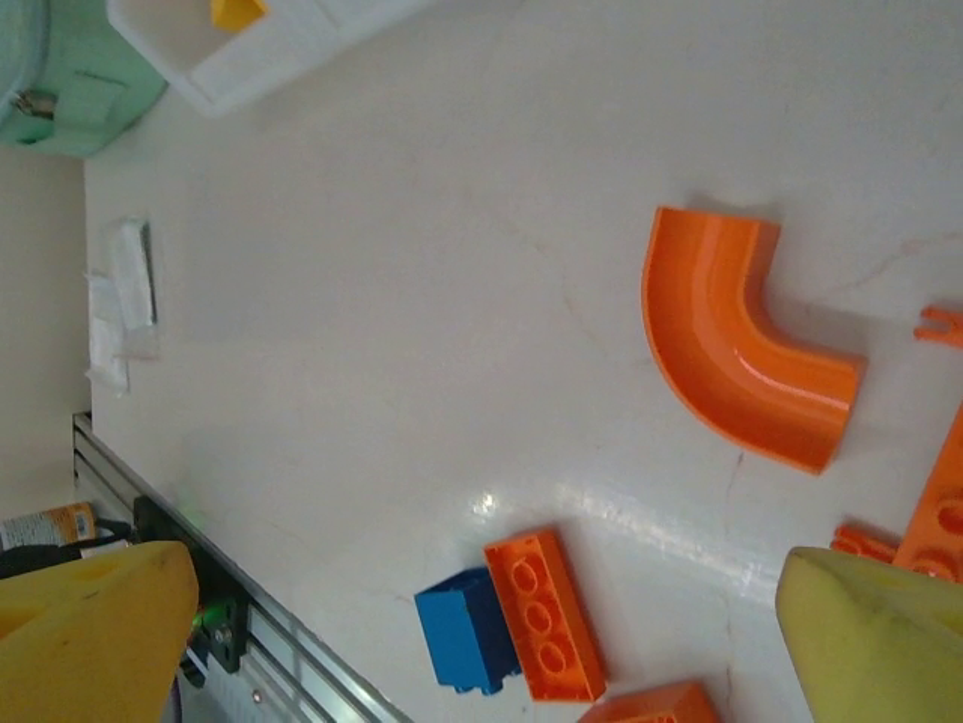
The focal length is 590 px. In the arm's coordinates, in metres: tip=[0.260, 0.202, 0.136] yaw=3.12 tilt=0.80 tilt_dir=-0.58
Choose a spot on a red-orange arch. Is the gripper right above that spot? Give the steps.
Red-orange arch: at (774, 392)
Spot straight below the gripper: (741, 446)
Error right in the image: about 0.012 m
Error up in the image: about 0.019 m
Image right, in the arm's axes = (cos(yaw), sin(yaw)) = (cos(3.12), sin(3.12)) = (-1.000, 0.022)
Image up, in the arm's axes = (-sin(yaw), cos(yaw)) = (-0.022, -1.000)
Move = error right * image right + error up * image up = 0.012 * (-1.000, 0.022) + 0.019 * (-0.022, -1.000) = (-0.012, -0.019) m
Goal = tip + move = (0.260, 0.202) + (-0.012, -0.019) = (0.248, 0.183) m
Distance to move = sqrt((-0.012)^2 + (-0.019)^2) = 0.022 m
Lined up (within 0.02 m)? 0.022 >= 0.02, so no
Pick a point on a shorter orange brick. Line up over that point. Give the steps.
Shorter orange brick: at (683, 701)
Spot straight below the gripper: (741, 446)
Error right in the image: about -0.010 m
Error up in the image: about -0.083 m
Image right, in the arm's axes = (cos(yaw), sin(yaw)) = (cos(3.12), sin(3.12)) = (-1.000, 0.022)
Image up, in the arm's axes = (-sin(yaw), cos(yaw)) = (-0.022, -1.000)
Move = error right * image right + error up * image up = -0.010 * (-1.000, 0.022) + (-0.083) * (-0.022, -1.000) = (0.012, 0.083) m
Goal = tip + move = (0.260, 0.202) + (0.012, 0.083) = (0.272, 0.285) m
Distance to move = sqrt(0.012^2 + 0.083^2) = 0.084 m
Lined up to begin with (within 0.02 m)? 0.084 >= 0.02, so no
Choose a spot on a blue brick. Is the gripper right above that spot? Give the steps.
Blue brick: at (462, 621)
Spot straight below the gripper: (741, 446)
Error right in the image: about -0.094 m
Error up in the image: about -0.080 m
Image right, in the arm's axes = (cos(yaw), sin(yaw)) = (cos(3.12), sin(3.12)) = (-1.000, 0.022)
Image up, in the arm's axes = (-sin(yaw), cos(yaw)) = (-0.022, -1.000)
Move = error right * image right + error up * image up = -0.094 * (-1.000, 0.022) + (-0.080) * (-0.022, -1.000) = (0.096, 0.078) m
Goal = tip + move = (0.260, 0.202) + (0.096, 0.078) = (0.356, 0.280) m
Distance to move = sqrt(0.096^2 + 0.078^2) = 0.124 m
Lined up (within 0.02 m)? 0.124 >= 0.02, so no
